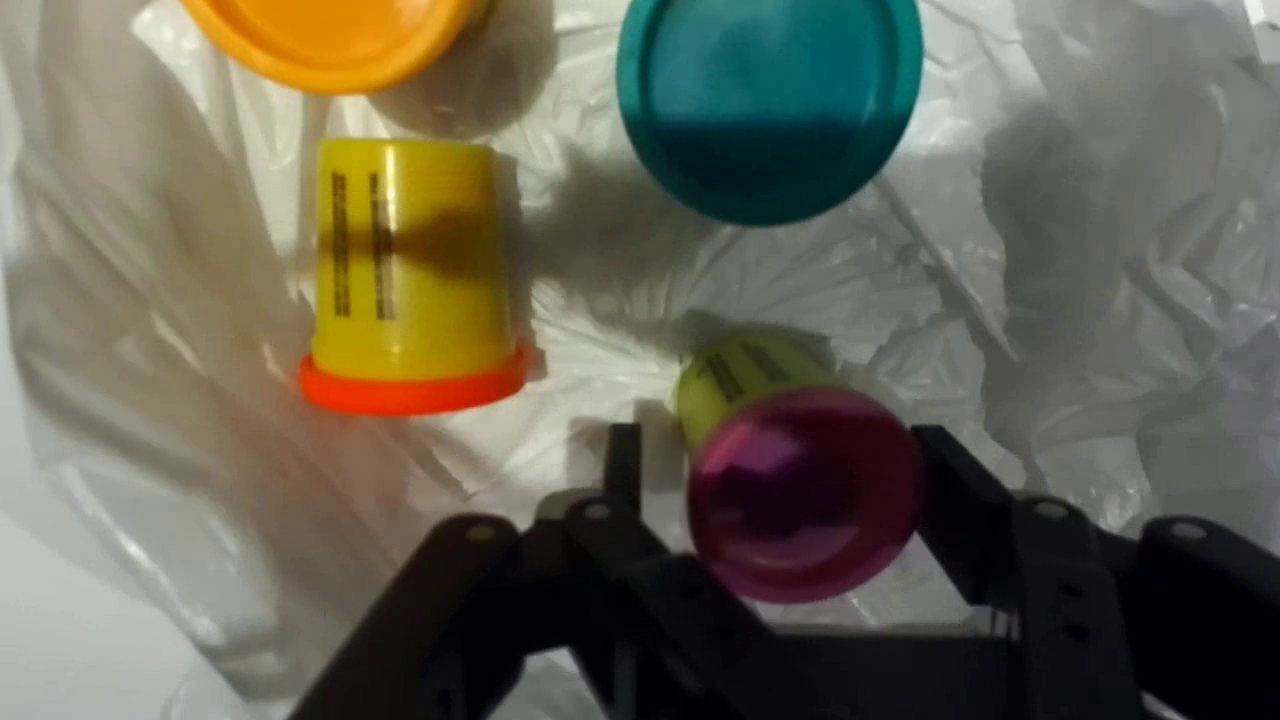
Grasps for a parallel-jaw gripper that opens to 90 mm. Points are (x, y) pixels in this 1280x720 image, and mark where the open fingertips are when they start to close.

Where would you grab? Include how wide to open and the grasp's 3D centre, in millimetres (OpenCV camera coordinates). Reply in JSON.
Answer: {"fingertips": [[326, 104], [533, 405]], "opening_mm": 82, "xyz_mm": [-47, -23, 170]}

